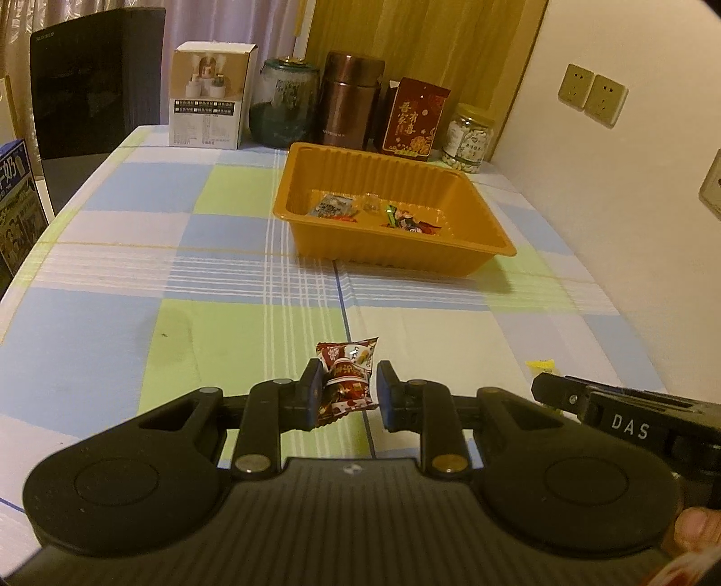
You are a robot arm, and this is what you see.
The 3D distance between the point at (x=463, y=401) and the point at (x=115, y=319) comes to 29.3 centimetres.
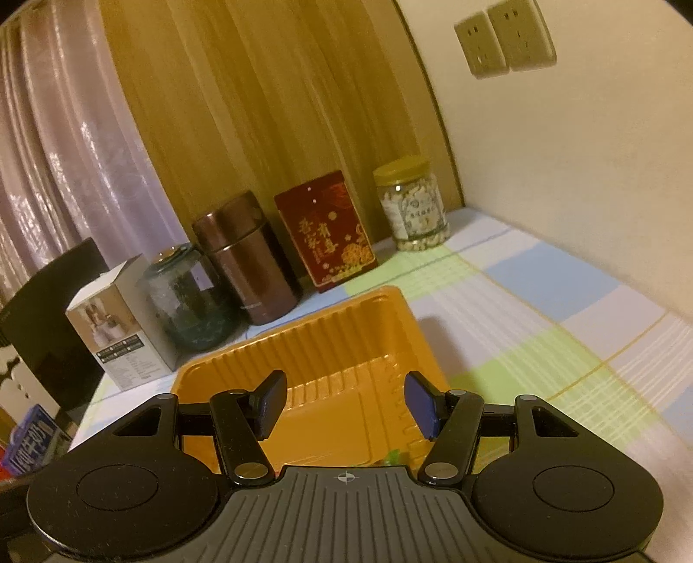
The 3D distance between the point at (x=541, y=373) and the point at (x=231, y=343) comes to 43.2 centimetres.
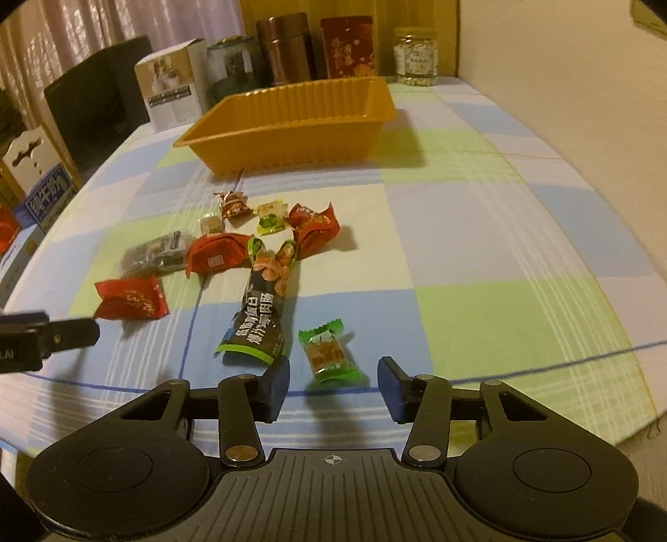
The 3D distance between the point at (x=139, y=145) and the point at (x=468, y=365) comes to 72.3 centimetres.
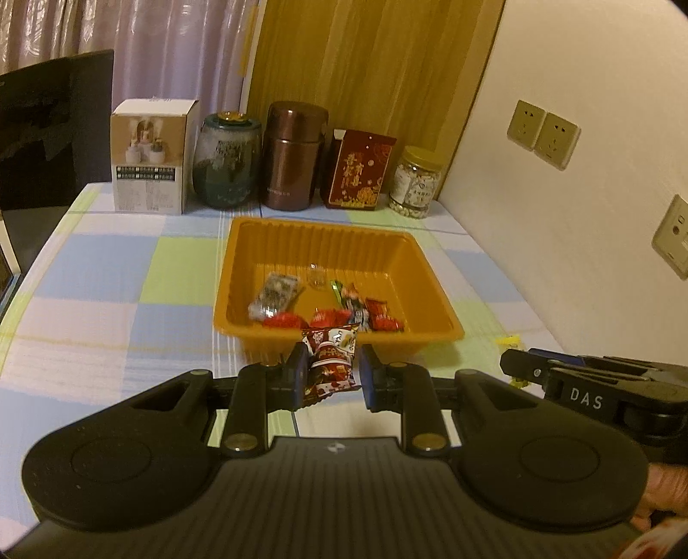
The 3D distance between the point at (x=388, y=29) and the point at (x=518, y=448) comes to 68.3 centimetres.
